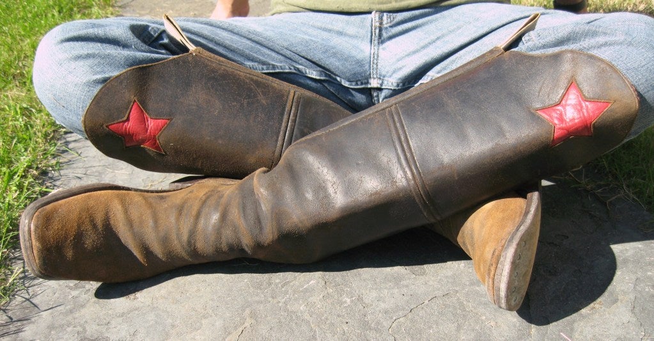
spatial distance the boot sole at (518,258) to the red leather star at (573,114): 6.3 inches.
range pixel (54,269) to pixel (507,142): 19.6 inches.
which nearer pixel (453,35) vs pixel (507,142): Pixel (507,142).
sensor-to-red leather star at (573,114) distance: 33.3 inches.
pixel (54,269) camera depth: 35.1 inches.
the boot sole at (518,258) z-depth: 31.8 inches.
